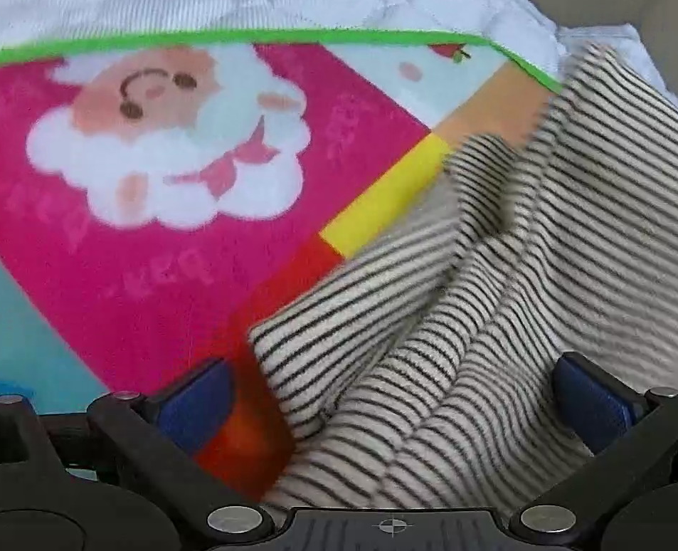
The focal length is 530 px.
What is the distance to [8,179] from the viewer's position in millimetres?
167

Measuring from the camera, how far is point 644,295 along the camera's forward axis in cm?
13.3

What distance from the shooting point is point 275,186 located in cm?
20.2

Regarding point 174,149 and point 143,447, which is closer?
point 143,447

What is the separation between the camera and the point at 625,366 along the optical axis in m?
0.13

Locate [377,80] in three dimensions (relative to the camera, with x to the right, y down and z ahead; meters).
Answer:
(0.019, -0.100, 0.260)

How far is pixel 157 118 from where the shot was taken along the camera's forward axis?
0.20m

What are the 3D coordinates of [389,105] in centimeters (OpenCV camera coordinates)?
(2.4, -8.4, 25.2)

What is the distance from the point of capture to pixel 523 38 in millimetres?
365

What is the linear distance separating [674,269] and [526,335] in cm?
4.9

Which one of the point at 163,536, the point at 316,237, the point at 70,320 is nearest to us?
the point at 163,536

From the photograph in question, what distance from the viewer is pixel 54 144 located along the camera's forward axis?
0.18 m

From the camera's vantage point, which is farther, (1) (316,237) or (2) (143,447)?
(1) (316,237)

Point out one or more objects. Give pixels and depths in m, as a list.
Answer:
- colourful cartoon play mat (34, 265): 0.154 m

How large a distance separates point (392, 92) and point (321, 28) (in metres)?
0.06

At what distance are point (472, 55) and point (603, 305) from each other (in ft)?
0.73

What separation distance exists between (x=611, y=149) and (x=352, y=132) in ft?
0.41

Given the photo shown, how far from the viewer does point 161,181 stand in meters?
0.19
